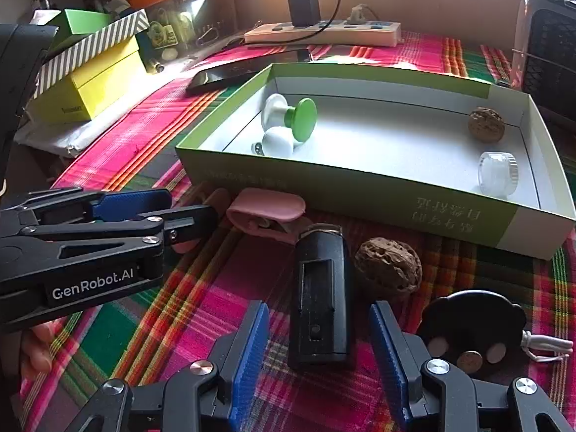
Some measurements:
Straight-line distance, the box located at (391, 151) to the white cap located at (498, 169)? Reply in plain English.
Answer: ~7.8 cm
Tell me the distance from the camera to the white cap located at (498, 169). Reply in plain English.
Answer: Approximately 15.4 cm.
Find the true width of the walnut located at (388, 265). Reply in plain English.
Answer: 2.7 cm, roughly.
